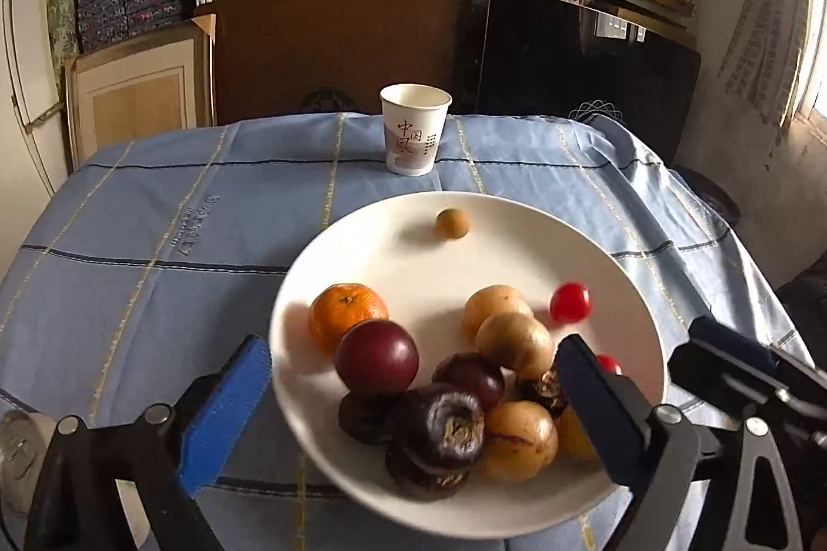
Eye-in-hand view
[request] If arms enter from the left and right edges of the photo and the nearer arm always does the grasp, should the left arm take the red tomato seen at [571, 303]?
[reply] No.
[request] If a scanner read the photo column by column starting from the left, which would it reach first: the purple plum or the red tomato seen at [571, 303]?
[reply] The purple plum.
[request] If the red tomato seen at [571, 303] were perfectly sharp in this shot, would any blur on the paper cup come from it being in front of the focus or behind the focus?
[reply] Behind the focus.
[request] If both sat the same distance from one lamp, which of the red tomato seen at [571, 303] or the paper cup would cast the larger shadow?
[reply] The paper cup.
